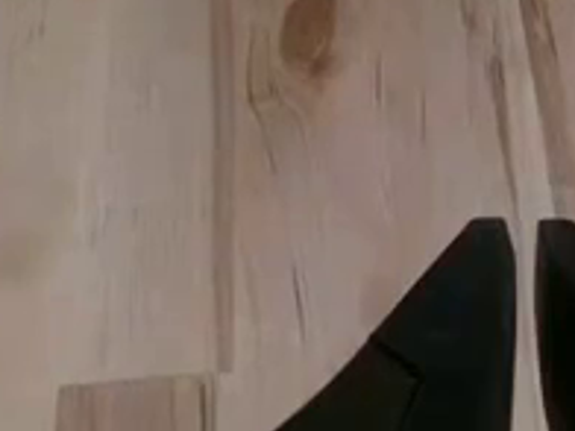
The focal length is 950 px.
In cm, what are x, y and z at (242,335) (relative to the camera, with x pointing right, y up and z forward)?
(-1.0, -3.0, 25.7)

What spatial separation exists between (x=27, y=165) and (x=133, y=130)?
3.0 cm

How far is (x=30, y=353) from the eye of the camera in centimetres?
26.3

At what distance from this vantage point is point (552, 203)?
0.259 m

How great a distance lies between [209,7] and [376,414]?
0.815 ft

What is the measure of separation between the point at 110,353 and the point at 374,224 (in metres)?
0.075

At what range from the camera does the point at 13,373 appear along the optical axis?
262 millimetres

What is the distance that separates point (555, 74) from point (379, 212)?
0.068 m

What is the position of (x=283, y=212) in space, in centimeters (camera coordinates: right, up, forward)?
(0.0, 0.1, 26.9)

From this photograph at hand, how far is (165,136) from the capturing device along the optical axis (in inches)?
11.12

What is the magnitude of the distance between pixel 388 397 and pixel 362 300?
190 millimetres

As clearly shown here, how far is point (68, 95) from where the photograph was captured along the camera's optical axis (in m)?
0.293

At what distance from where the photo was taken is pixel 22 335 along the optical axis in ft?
0.870

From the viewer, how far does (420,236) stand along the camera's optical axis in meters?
0.261

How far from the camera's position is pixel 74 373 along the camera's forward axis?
259mm

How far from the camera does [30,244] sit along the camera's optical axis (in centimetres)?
27.5

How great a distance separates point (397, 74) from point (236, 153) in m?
0.053

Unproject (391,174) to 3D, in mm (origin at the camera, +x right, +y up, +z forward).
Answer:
(30, 12, 269)
